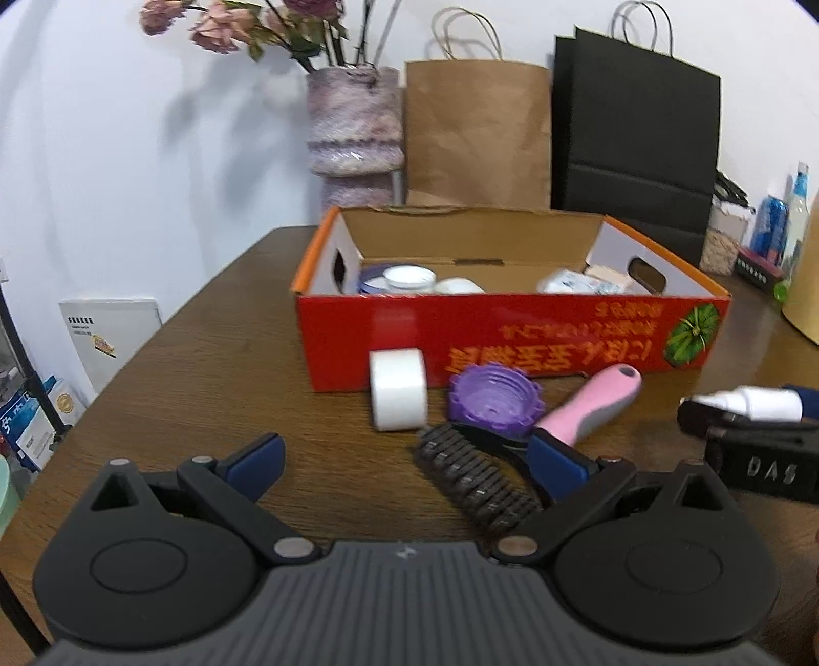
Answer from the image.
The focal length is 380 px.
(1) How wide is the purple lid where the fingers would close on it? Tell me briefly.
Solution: Around 0.056 m, I'd say.
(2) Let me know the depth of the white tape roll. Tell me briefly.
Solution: The white tape roll sits about 0.188 m away.
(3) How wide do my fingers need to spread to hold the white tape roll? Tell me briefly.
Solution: 0.028 m, roughly.
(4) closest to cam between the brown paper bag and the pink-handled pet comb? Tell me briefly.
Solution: Should be the pink-handled pet comb.
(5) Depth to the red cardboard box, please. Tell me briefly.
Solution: I'd say 0.225 m.
